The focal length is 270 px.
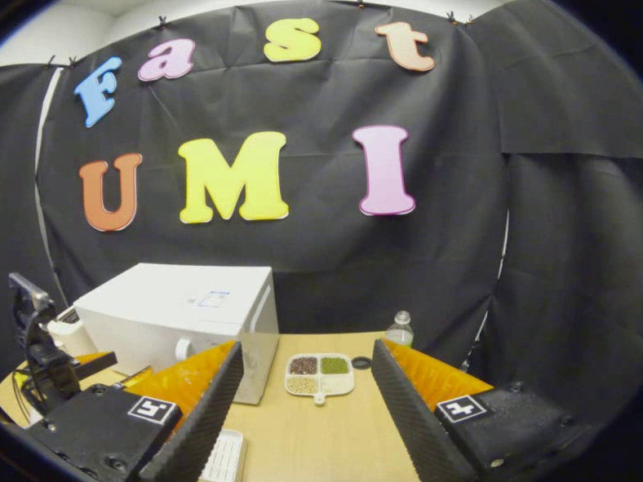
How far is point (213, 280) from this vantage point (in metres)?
0.560

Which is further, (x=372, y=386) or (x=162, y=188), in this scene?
(x=162, y=188)

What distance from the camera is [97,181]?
67.2cm

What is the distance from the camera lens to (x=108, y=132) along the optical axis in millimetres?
633

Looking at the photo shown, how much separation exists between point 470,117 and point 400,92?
0.265 metres

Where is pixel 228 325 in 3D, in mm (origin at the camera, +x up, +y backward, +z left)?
(-155, -377, 147)

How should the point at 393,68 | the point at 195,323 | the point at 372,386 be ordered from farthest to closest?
the point at 393,68 → the point at 372,386 → the point at 195,323

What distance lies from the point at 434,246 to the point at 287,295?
506 mm

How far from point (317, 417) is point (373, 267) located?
524 millimetres

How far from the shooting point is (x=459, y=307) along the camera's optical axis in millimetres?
833

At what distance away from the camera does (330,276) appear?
2.637 ft

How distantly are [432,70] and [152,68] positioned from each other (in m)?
1.007

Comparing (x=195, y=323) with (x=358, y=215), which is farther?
(x=358, y=215)

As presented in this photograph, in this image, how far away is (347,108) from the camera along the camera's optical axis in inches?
27.91

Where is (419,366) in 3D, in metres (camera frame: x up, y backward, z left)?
(-0.069, -0.108, -0.049)

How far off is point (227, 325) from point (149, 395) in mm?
331

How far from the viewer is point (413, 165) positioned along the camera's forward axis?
73.0 centimetres

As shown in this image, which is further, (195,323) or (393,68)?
(393,68)

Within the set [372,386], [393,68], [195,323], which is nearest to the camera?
[195,323]

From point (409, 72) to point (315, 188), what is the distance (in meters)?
0.581

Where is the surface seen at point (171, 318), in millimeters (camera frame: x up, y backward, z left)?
(-153, -379, 256)

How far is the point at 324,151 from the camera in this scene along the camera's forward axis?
740 mm

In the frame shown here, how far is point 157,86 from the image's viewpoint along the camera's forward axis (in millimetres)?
628
